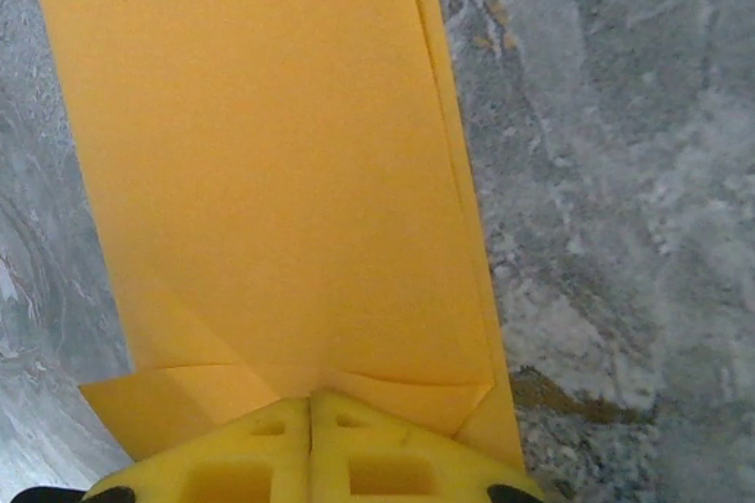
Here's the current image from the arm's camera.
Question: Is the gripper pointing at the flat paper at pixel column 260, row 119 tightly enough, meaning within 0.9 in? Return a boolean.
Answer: false

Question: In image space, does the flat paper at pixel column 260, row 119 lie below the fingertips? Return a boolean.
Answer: False.

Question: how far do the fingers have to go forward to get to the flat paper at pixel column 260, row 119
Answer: About 20 mm.

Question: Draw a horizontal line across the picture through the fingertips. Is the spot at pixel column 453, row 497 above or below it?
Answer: Below.

